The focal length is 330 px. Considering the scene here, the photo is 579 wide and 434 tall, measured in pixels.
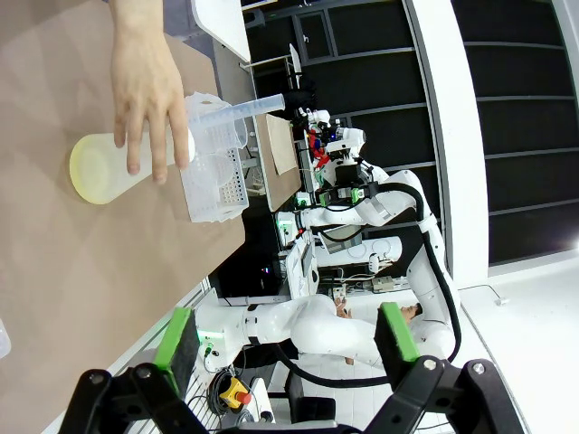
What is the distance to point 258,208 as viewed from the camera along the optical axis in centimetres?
210.5

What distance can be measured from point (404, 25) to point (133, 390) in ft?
17.11

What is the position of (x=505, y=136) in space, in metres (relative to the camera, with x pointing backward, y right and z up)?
(-3.995, 3.214, 1.297)

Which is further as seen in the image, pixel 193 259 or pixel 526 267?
pixel 526 267

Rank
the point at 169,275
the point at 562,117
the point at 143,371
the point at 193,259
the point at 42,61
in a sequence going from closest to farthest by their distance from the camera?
1. the point at 143,371
2. the point at 42,61
3. the point at 169,275
4. the point at 193,259
5. the point at 562,117

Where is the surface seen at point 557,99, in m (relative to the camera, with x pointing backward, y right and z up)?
(-3.618, 4.249, 1.966)

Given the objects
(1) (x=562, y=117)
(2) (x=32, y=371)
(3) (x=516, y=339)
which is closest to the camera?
(2) (x=32, y=371)

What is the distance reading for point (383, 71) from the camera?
427.1cm

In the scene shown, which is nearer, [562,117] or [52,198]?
[52,198]

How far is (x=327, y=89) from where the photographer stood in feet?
14.78

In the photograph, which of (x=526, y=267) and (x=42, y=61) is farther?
(x=526, y=267)

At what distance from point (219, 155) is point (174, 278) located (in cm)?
33.0

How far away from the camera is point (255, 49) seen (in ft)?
14.64

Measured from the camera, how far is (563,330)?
105.91 inches

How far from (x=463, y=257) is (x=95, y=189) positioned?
510.2 centimetres

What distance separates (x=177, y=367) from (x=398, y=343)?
84 mm

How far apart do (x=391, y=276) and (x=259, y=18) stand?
4285mm

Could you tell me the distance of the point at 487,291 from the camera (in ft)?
13.43

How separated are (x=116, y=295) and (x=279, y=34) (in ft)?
16.04

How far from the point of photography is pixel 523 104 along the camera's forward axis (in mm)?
3797

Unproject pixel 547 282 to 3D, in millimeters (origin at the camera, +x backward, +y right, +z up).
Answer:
(-3727, 3857, -881)

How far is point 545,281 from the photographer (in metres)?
3.77

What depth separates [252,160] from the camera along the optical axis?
1.85 metres
